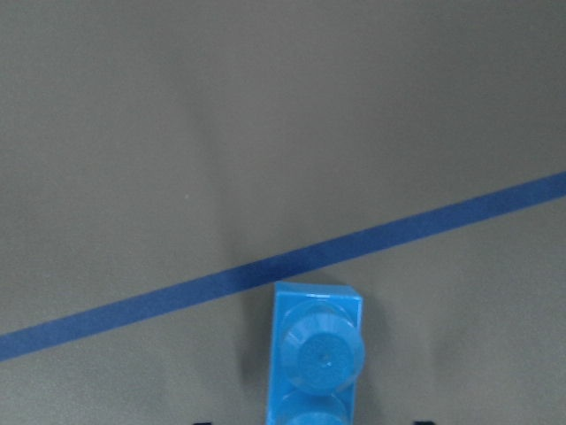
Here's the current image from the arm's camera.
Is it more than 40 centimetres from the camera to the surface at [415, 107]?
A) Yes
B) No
B)

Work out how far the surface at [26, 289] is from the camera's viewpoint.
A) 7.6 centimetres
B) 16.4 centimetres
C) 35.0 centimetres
B)

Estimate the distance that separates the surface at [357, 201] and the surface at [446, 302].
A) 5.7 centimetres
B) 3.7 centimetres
A)

